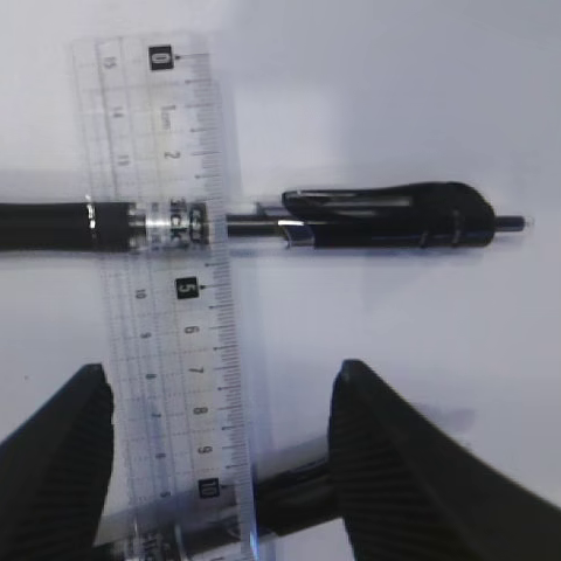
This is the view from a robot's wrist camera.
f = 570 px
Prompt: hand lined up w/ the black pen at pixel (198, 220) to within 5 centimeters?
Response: yep

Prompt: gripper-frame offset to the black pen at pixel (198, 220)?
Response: left by 0.4 centimeters, then up by 2.8 centimeters, then forward by 2.1 centimeters

